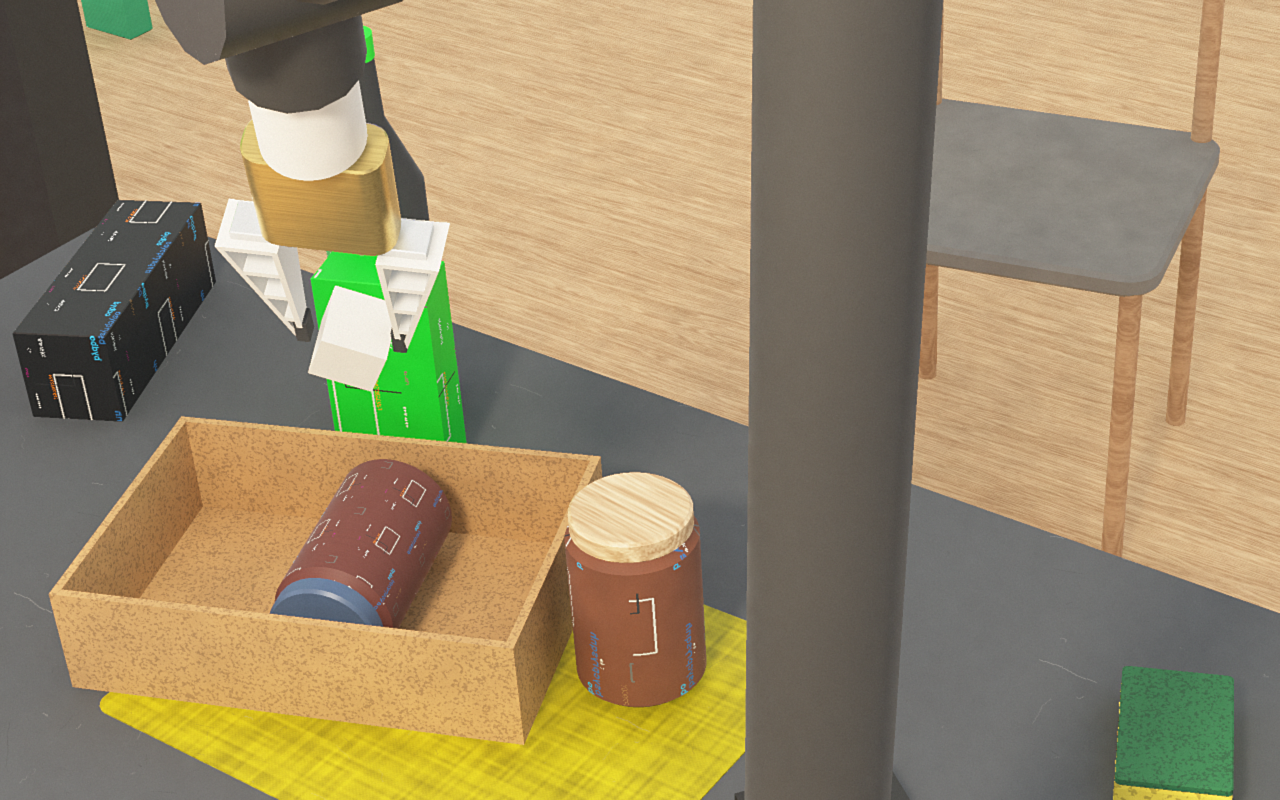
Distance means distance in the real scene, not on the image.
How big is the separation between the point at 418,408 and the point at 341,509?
14.0 centimetres

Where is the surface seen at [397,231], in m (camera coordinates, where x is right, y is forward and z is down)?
(-0.112, 1.013, -0.078)

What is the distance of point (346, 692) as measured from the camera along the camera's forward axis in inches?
52.73

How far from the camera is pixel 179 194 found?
158.16 inches

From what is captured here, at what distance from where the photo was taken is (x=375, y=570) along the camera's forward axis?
53.67 inches

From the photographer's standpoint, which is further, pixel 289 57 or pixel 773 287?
pixel 289 57

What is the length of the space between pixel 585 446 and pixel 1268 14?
126.11 inches

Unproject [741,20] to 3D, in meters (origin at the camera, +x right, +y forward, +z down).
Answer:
(0.209, 4.531, -0.783)

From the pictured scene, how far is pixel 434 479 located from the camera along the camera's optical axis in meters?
1.49

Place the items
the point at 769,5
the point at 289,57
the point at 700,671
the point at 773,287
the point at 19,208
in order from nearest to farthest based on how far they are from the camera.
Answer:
the point at 769,5, the point at 773,287, the point at 289,57, the point at 700,671, the point at 19,208

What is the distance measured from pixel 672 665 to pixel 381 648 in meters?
0.17

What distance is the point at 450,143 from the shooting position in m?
4.13

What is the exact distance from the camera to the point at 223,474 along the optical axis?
1529 millimetres

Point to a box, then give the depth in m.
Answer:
(115, 311), 1.645 m

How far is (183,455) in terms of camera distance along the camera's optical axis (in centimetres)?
151.2

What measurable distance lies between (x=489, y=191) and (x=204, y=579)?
8.295 ft

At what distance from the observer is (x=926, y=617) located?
4.619 feet

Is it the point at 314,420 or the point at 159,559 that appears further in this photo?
the point at 314,420
